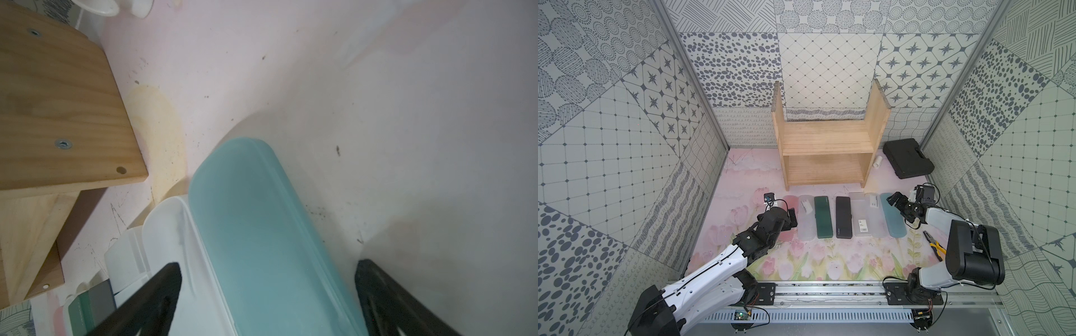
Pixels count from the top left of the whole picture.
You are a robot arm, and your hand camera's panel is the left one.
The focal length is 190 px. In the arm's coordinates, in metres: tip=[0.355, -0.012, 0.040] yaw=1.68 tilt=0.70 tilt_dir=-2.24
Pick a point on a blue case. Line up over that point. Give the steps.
Blue case: at (261, 221)
Going straight down, the gripper lands at: (279, 260)
Gap right in the picture: about -0.012 m
Gap up in the picture: about 0.019 m
Picture right, in the arm's axes = (cos(yaw), sin(yaw)) = (cos(1.68), sin(1.68)) = (-0.109, 0.994)
Picture up, in the arm's axes = (-sin(yaw), cos(yaw)) = (-0.994, -0.109)
Move = gap right * picture right + gap up * picture up = -0.012 * (-0.109, 0.994) + 0.019 * (-0.994, -0.109) = (-0.018, -0.014) m
Goal = tip + move = (0.355, -0.012) + (-0.018, -0.014) = (0.337, -0.026) m
Distance to move = sqrt((-0.018)^2 + (-0.014)^2) = 0.023 m
Lined up to begin with (within 0.02 m)? 0.023 >= 0.02, so no
